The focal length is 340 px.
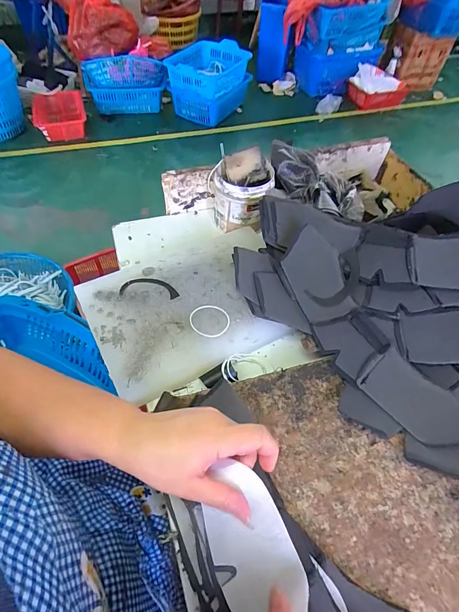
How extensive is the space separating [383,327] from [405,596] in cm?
27.1

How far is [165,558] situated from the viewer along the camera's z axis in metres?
0.381

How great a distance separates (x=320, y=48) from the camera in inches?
90.93

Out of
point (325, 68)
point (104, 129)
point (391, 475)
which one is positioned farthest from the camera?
point (325, 68)

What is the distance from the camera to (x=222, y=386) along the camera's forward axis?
36.9 cm

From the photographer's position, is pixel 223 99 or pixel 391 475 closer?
pixel 391 475

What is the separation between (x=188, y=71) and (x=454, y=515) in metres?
2.307

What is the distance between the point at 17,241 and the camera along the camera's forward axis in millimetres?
1646

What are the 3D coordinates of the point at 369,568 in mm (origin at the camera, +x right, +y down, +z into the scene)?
(126, 237, 307)

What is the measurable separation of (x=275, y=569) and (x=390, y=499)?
15.4cm

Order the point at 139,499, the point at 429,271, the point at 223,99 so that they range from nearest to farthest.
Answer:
the point at 139,499
the point at 429,271
the point at 223,99

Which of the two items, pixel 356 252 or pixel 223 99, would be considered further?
pixel 223 99

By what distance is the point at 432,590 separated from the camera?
0.989 ft

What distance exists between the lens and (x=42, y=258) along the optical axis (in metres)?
1.330

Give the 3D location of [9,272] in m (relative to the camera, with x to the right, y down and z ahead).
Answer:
(-0.889, -0.133, 1.344)

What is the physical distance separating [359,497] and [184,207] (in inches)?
19.91

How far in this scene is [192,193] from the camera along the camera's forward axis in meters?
0.603

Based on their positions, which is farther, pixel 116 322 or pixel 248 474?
pixel 116 322

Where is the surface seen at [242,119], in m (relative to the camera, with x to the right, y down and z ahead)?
(0.080, -1.238, 2.359)

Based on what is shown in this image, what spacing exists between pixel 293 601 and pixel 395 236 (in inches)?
16.27

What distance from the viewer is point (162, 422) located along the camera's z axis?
27.6cm

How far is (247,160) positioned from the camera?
0.538m

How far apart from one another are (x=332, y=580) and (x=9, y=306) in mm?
844
